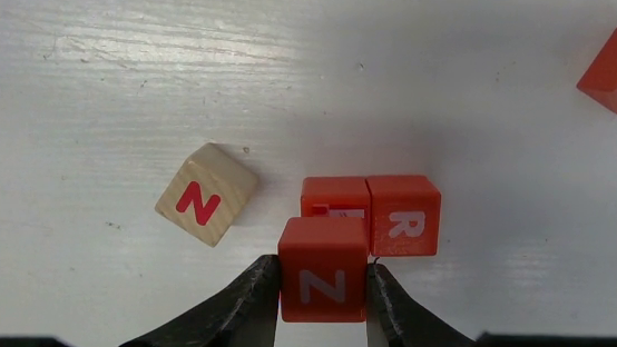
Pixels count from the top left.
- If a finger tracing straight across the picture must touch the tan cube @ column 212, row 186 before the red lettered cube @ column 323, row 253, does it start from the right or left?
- Left
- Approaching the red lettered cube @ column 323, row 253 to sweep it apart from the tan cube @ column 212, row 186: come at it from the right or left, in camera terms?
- Left
